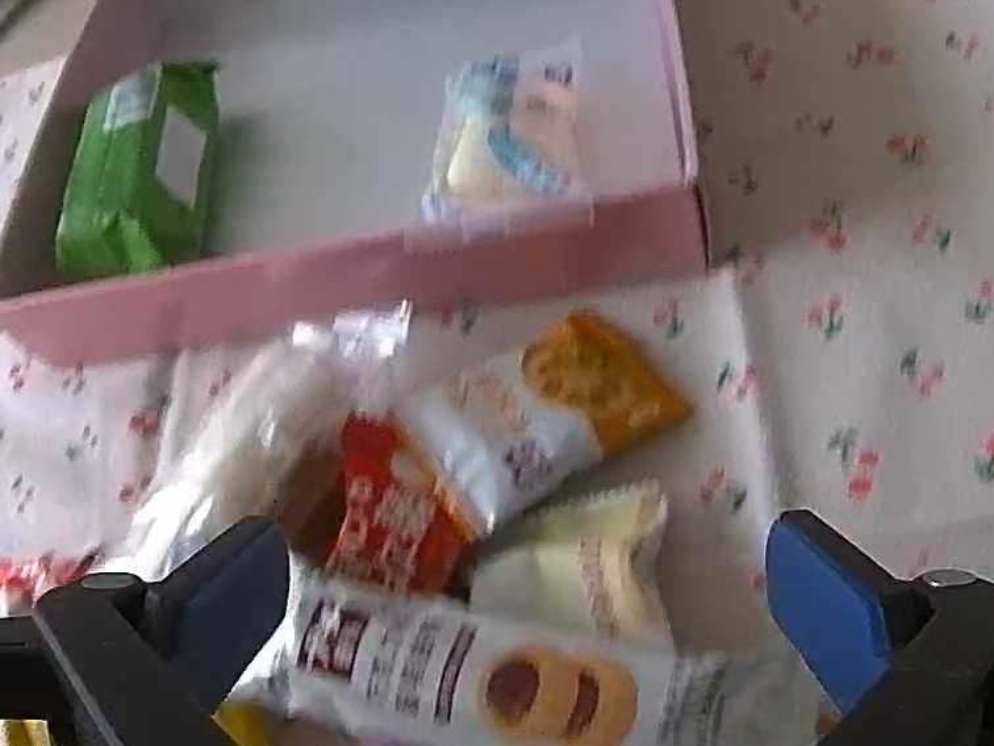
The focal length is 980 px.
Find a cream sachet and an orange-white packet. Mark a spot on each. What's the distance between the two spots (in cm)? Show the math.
Cream sachet: at (587, 566), depth ≈ 23.9 cm
Orange-white packet: at (554, 415), depth ≈ 26.4 cm
Difference in the image plane ≈ 3.6 cm
Depth difference = 26.4 − 23.9 = 2.5 cm
Total distance = √(difference in the image plane² + depth difference²) = √(3.6² + 2.5²) = 4.4 cm
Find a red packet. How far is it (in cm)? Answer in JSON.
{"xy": [396, 507], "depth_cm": 25.2}
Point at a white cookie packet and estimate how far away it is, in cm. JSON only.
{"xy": [501, 697], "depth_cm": 19.9}
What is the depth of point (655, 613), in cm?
22.6
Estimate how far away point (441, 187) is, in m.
0.281
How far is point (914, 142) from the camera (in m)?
0.300
